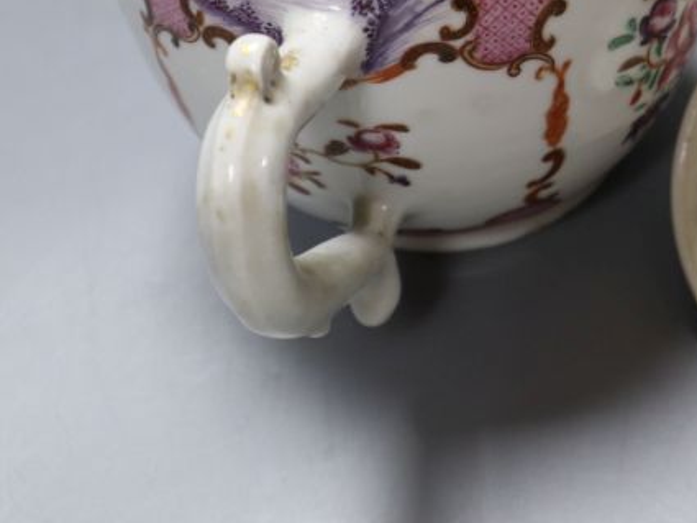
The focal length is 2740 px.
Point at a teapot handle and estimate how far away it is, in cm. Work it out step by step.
Position in the image: (261, 186)
Opposite edges: (291, 15), (300, 336)
Size in pixels = sqrt((300 - 291)**2 + (336 - 15)**2) = 321 px
Real size ~ 5.7 cm
Distance = focal length * real size / size in pixels = 2740 * 5.7 / 321 = 48.7 cm
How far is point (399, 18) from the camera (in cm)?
50.7
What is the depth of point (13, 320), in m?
0.593
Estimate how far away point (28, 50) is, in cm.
66.5
